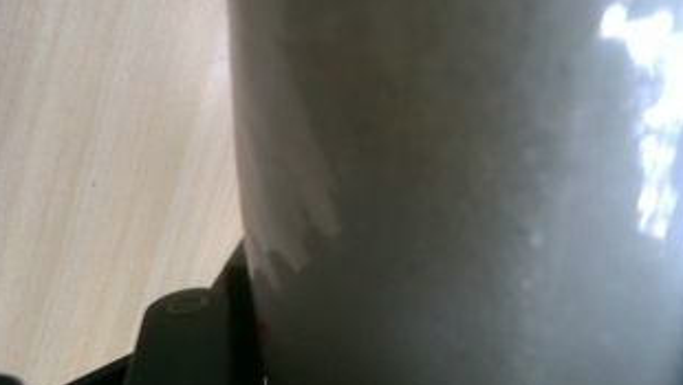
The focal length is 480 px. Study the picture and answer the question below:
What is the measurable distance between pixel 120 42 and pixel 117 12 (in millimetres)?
12

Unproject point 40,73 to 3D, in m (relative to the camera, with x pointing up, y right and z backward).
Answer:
(0.040, -0.101, -0.171)

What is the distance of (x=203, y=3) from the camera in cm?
22.0

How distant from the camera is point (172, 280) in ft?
0.907

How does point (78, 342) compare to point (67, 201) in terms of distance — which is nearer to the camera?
point (67, 201)

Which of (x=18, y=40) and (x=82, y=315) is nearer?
(x=18, y=40)

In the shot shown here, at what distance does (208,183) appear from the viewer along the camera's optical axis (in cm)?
27.2

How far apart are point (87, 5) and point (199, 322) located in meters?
0.149

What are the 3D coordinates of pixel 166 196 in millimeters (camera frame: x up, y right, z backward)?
(-2, -86, -247)

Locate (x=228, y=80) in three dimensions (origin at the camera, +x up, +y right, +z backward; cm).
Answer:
(5.8, -5.8, -25.3)

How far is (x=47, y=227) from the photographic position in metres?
0.196

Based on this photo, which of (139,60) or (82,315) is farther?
(82,315)

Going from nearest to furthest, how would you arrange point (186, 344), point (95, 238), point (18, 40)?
point (186, 344), point (18, 40), point (95, 238)

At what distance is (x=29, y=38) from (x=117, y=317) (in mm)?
141

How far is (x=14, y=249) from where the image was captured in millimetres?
188

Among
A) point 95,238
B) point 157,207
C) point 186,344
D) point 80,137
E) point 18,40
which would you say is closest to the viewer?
point 186,344

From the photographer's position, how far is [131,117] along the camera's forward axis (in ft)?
0.690

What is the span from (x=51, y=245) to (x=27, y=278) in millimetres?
15

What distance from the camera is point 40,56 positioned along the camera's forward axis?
169 mm

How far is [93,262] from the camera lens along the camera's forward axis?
0.730 ft

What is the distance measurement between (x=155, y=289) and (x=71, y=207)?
0.079m

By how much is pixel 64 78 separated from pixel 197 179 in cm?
9.2

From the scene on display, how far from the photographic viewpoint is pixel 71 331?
226 millimetres
